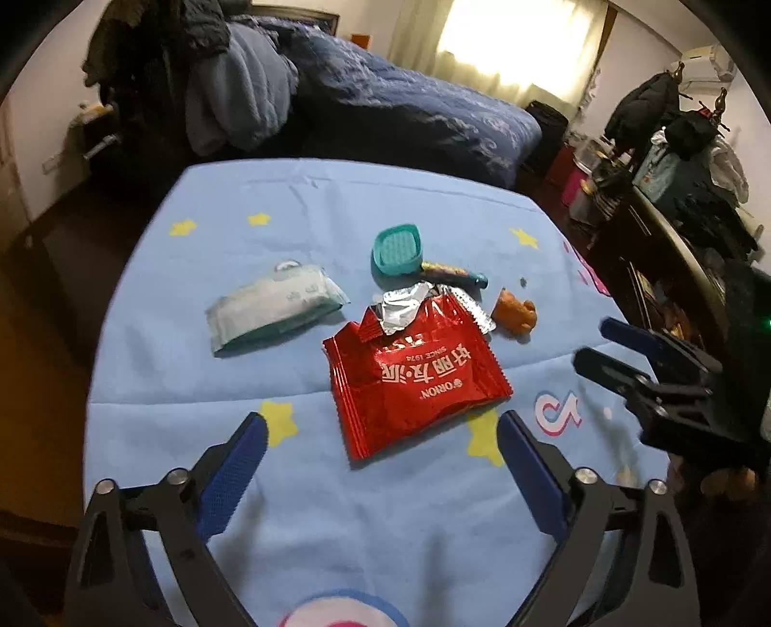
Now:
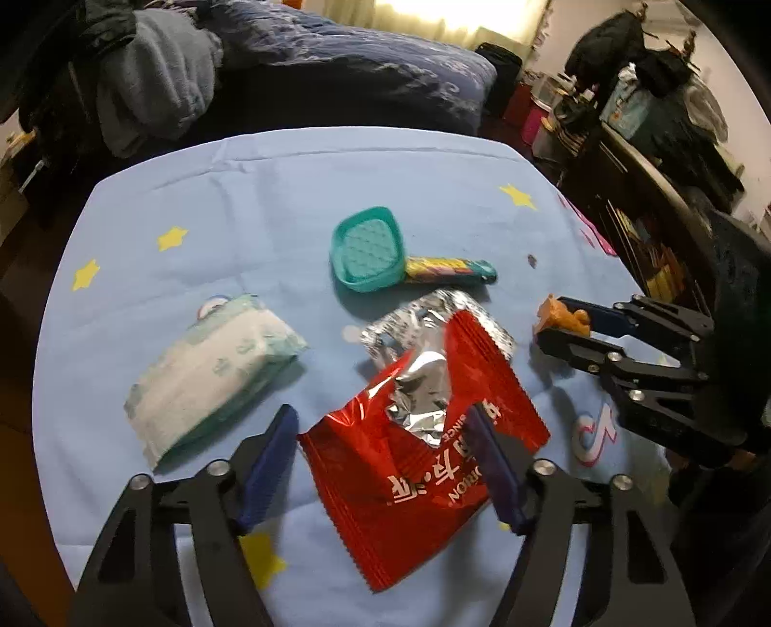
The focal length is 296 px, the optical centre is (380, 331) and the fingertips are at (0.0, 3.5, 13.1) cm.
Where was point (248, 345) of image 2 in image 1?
[313, 289]
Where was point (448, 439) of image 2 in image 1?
[429, 357]
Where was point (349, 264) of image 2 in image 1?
[383, 256]
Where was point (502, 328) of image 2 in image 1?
[487, 315]
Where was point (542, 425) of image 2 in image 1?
[507, 382]
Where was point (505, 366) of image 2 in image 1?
[479, 334]
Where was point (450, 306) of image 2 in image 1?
[447, 292]
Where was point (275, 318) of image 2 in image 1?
[331, 281]
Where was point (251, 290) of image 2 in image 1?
[316, 262]
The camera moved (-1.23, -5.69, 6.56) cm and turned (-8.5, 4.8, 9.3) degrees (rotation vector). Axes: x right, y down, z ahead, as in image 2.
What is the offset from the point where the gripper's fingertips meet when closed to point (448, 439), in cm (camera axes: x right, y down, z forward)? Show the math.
In image 1: (429, 357)
Lens distortion: small
Corrected for the turn = (429, 357) rotated by (8.5, -4.8, -9.3) degrees = (404, 307)
Disparity in y = 307 - 439 = -132 px
Pixels from centre = 307 - 331 = -24 px
Depth = (focal length · move down - pixels from centre · move ahead) / disparity = (296 · (-5.69) - (-24) · 6.56) / (-132) = (-1684.24 - (-157.44)) / (-132) = -1526.8 / (-132) = 11.6 cm
Right of the camera ≈ 2.8 cm
Down from the camera ≈ 4.5 cm
Offset = (right, down, depth) - fingertips = (2.8, 4.5, 11.6) - (0.0, 3.5, 13.1) = (2.8, 1.0, -1.5) cm
Is that point where the fingertips would close? maybe
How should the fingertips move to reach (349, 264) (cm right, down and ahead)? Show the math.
In image 1: (383, 256)
Lens distortion: small
Corrected for the turn = (383, 256) rotated by (8.5, -4.8, -9.3) degrees = (341, 209)
Disparity in y = 209 - 264 = -55 px
Pixels from centre = 209 - 331 = -122 px
Depth = (focal length · move down - pixels from centre · move ahead) / disparity = (296 · (-5.69) - (-122) · 6.56) / (-55) = (-1684.24 - (-800.32)) / (-55) = -883.92 / (-55) = 16.1 cm
Right of the camera = (x - centre x) · depth / focal length = (349 - 380) · 16.1 / 296 = -1.7 cm
Down from the camera = (y - centre y) · depth / focal length = (264 - 331) · 16.1 / 296 = -3.6 cm
Offset = (right, down, depth) - fingertips = (-1.7, -3.6, 16.1) - (0.0, 3.5, 13.1) = (-1.7, -7.1, 3.0) cm
Is that point where the fingertips would close? no
